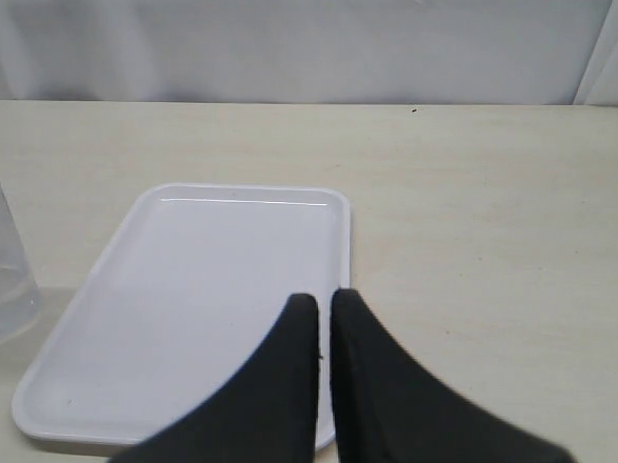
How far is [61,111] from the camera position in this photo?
0.699 metres

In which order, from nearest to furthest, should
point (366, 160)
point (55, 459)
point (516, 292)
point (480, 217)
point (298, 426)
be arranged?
point (298, 426)
point (55, 459)
point (516, 292)
point (480, 217)
point (366, 160)

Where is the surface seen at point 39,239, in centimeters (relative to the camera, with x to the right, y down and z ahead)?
(-24.3, 0.7, 46.9)

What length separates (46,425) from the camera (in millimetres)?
312

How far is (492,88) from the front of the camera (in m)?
0.670

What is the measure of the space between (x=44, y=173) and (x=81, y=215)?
108mm

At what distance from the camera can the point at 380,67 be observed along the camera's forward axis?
662 mm

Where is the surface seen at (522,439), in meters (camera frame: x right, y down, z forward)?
(0.024, 0.023, 0.060)

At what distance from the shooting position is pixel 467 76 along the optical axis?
660 millimetres

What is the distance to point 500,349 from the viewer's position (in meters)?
0.361

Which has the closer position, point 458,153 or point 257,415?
point 257,415

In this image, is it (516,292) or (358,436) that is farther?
(516,292)

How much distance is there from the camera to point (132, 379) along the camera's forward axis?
0.342 m

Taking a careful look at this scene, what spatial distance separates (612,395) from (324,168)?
1.088 feet

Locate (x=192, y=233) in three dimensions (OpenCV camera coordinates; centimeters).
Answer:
(-10.5, 0.1, 46.5)

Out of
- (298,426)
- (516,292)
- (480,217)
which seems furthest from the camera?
(480,217)

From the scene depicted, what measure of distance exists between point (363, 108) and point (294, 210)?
257 millimetres

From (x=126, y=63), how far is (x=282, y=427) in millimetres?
716

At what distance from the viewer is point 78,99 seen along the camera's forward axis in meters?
0.734

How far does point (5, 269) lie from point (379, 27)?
1.587ft

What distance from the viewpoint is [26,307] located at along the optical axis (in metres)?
0.383

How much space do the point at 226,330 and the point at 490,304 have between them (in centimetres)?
19.5

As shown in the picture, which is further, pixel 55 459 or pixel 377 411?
pixel 55 459
